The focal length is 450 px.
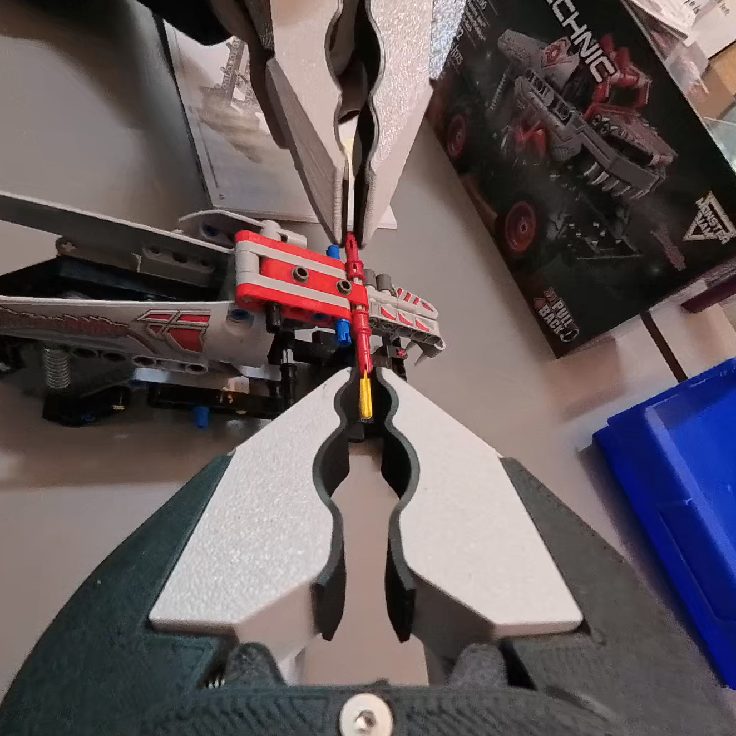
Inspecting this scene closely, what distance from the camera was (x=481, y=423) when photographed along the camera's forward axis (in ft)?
0.929

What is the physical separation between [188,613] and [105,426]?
0.150 metres

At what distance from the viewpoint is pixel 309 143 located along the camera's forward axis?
16.9 centimetres

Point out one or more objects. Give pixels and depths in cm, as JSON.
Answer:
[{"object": "black Lego box", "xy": [583, 137], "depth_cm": 30.2}, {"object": "red rod", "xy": [359, 305], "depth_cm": 15.6}, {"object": "yellow axle", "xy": [365, 397], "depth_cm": 13.5}, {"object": "booklet", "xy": [231, 154], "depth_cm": 28.3}]

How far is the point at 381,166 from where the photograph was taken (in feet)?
0.568

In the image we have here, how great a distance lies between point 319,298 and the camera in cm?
14.6

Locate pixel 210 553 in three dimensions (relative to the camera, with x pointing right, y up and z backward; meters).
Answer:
(-0.026, -0.031, -0.070)

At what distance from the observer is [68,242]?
14.4 centimetres

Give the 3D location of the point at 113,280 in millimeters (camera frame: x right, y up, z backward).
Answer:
(-82, 27, -147)

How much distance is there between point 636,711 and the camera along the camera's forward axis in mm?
51

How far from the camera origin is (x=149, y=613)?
6.1 centimetres

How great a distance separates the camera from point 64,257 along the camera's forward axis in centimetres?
14.3

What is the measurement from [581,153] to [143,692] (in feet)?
1.150
